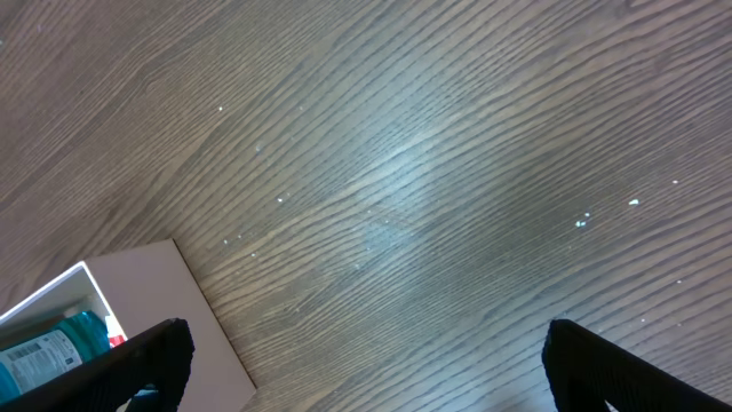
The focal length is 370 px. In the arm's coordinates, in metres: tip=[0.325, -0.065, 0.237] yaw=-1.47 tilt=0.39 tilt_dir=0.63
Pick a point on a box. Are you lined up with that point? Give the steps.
Box: pixel (133, 285)
Spot straight below the gripper: (419, 218)
Offset right in the picture ≈ -0.242 m
Offset up in the picture ≈ -0.059 m
Picture right, in the arm's axes = (cos(yaw), sin(yaw)) = (cos(-1.47), sin(-1.47)) = (0.101, -0.995)
Picture up, in the arm's axes = (-sin(yaw), cos(yaw)) = (0.995, 0.101)
Move = offset right · picture right + offset up · picture up = -0.242 · (0.101, -0.995) + (-0.059) · (0.995, 0.101) = (-0.083, 0.235) m
New position = tip + move = (0.325, -0.065) + (-0.083, 0.235) = (0.242, 0.170) m
Length of the move = √((-0.083)² + 0.235²) = 0.249 m
Lined up (within 0.02 m)? 0.249 ≥ 0.02, so no
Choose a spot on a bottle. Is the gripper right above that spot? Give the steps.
Bottle: pixel (72, 343)
Spot straight below the gripper: (419, 218)
Offset right in the picture ≈ -0.354 m
Offset up in the picture ≈ -0.140 m
Picture right, in the arm's axes = (cos(yaw), sin(yaw)) = (cos(-1.47), sin(-1.47)) = (0.101, -0.995)
Picture up, in the arm's axes = (-sin(yaw), cos(yaw)) = (0.995, 0.101)
Move = offset right · picture right + offset up · picture up = -0.354 · (0.101, -0.995) + (-0.140) · (0.995, 0.101) = (-0.175, 0.338) m
New position = tip + move = (0.325, -0.065) + (-0.175, 0.338) = (0.150, 0.273) m
Length of the move = √((-0.175)² + 0.338²) = 0.381 m
Lined up (within 0.02 m)? 0.381 ≥ 0.02, so no
